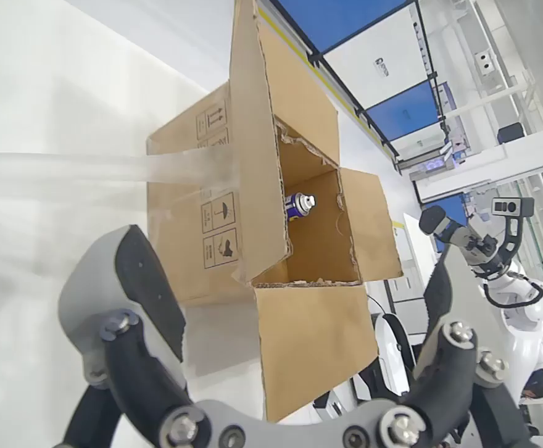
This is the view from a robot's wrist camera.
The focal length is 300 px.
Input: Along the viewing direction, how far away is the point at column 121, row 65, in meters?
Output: Approximately 0.428 meters
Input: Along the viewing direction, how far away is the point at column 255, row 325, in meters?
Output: Approximately 0.502 meters
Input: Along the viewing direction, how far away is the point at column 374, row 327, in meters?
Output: Approximately 1.925 meters
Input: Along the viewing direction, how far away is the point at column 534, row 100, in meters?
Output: Approximately 6.671 meters
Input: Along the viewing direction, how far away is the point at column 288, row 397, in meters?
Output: Approximately 0.273 meters
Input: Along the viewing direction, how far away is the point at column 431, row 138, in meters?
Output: Approximately 5.566 meters
